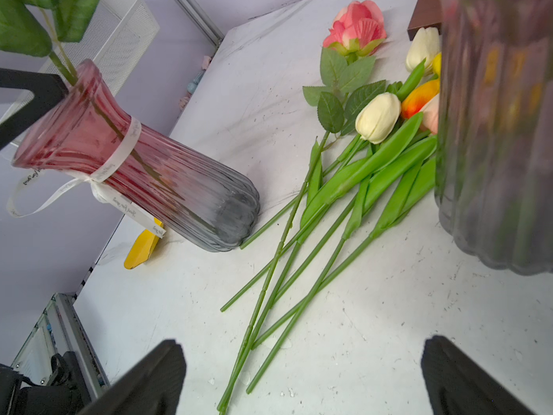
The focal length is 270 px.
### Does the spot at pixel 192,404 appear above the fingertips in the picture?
no

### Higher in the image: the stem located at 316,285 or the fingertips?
the stem located at 316,285

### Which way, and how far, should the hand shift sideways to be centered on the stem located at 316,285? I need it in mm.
right: 14 millimeters

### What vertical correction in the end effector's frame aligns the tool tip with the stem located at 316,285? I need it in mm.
down: 95 millimeters

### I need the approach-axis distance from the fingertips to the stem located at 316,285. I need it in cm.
approximately 13.3 centimeters

